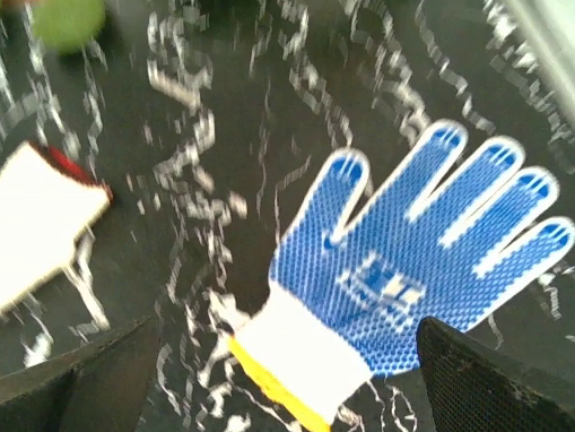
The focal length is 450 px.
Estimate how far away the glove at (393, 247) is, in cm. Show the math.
True size ≈ 23.0 cm
Opposite edges: (242, 365), (521, 148)
Size in the image = sqrt((521 - 242)^2 + (365 - 148)^2) = 353 px
Depth = focal length * true size / size in the image = 450 * 23.0 / 353 = 29.3 cm
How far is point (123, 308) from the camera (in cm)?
28.7
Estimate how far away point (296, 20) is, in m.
0.36
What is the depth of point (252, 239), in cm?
29.5
